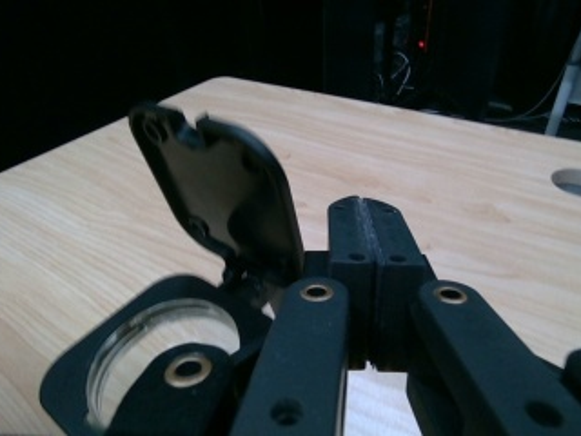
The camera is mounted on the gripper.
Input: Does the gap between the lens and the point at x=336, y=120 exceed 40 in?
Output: Nope
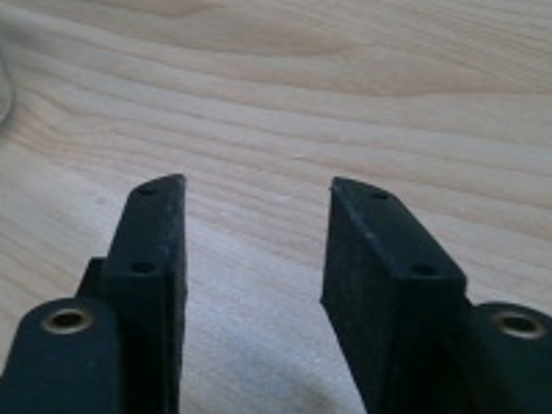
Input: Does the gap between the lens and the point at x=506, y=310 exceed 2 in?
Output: Yep
